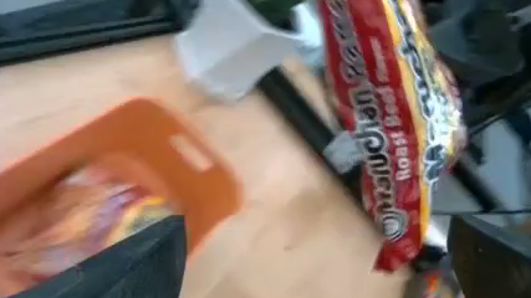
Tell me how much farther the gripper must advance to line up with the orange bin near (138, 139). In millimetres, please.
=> 281 millimetres
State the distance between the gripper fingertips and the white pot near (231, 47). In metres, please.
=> 0.434 metres
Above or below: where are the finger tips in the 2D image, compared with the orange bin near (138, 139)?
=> below
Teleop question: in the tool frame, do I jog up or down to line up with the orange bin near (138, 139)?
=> down
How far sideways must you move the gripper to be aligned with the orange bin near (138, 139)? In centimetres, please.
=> left 15.6 centimetres
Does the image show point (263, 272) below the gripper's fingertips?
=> yes
